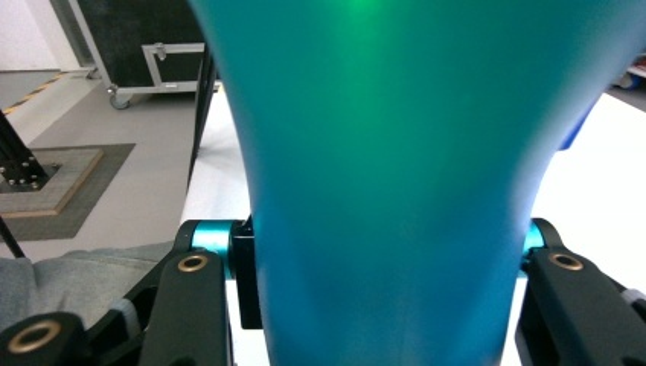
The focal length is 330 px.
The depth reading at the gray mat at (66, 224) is 117.9 cm.
